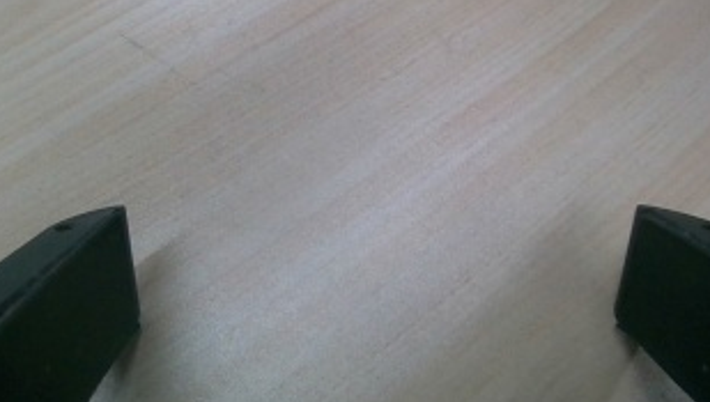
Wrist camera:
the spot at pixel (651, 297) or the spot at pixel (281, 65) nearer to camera The spot at pixel (651, 297)
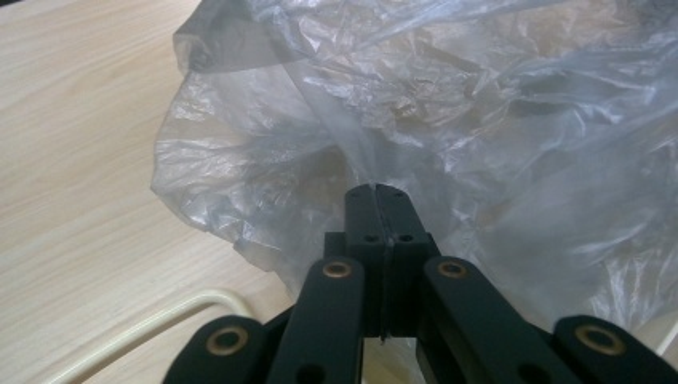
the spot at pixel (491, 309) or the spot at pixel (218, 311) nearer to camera The spot at pixel (491, 309)
